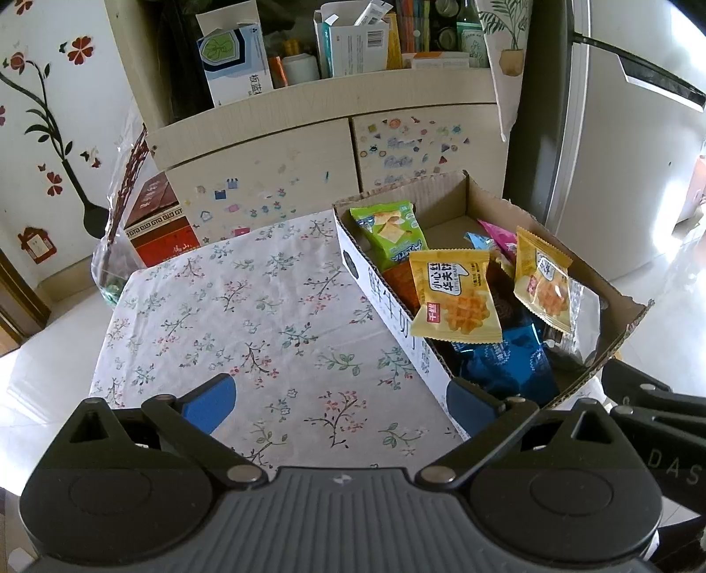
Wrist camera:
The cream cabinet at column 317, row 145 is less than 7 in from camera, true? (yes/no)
No
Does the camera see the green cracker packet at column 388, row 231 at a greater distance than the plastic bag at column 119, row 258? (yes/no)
No
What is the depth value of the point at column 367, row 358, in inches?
Approximately 11.7 in.
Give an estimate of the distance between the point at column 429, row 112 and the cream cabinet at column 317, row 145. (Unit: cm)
About 16.1 cm.
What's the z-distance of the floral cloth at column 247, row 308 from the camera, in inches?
Close to 14.4 in.
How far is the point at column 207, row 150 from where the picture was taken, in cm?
I'd estimate 36.8 cm.
